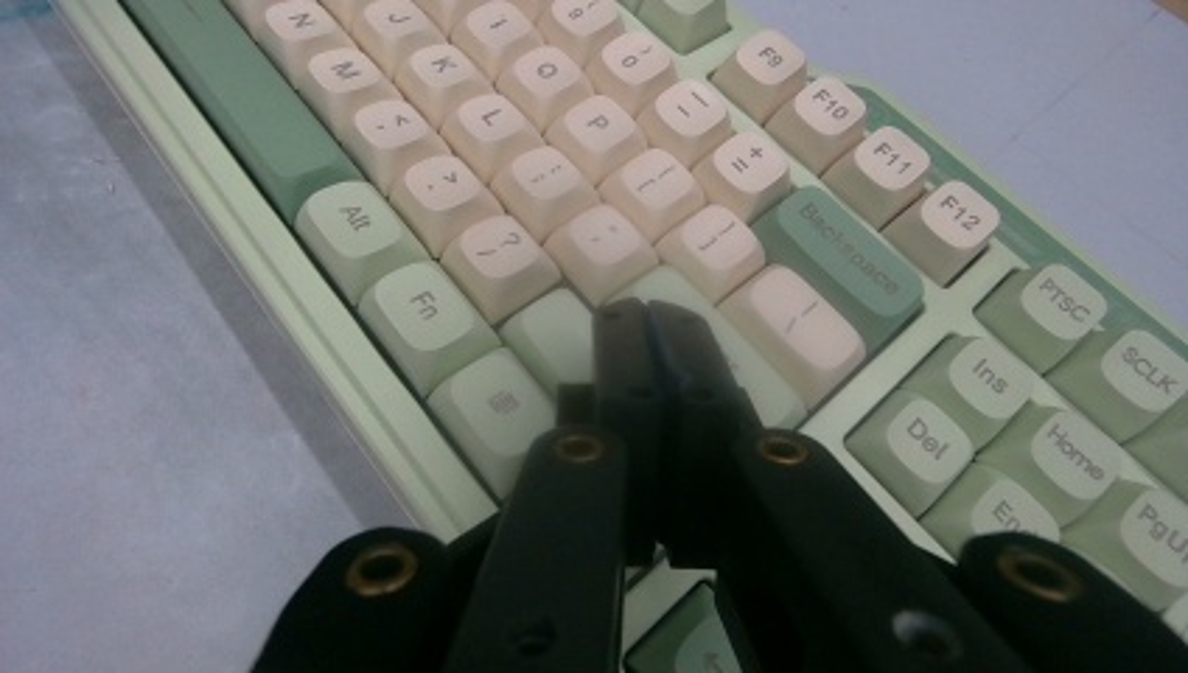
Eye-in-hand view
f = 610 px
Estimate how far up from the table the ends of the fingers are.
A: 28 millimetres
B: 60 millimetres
A
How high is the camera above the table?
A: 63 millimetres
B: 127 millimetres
B
